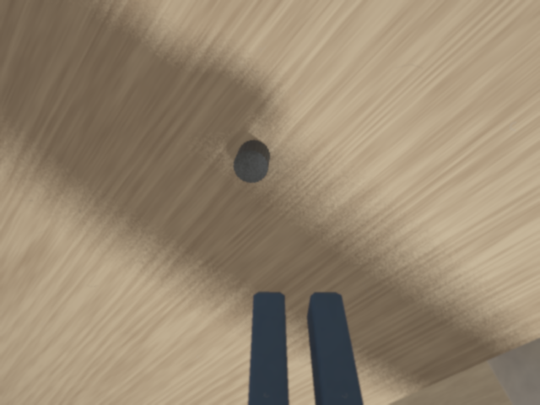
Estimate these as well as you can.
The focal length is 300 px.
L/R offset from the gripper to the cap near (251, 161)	2.1 cm to the left
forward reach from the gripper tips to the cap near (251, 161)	10.2 cm
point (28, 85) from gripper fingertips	22.0 cm
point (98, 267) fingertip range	23.3 cm
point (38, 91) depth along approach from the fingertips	13.9 cm
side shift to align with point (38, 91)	16.3 cm to the left
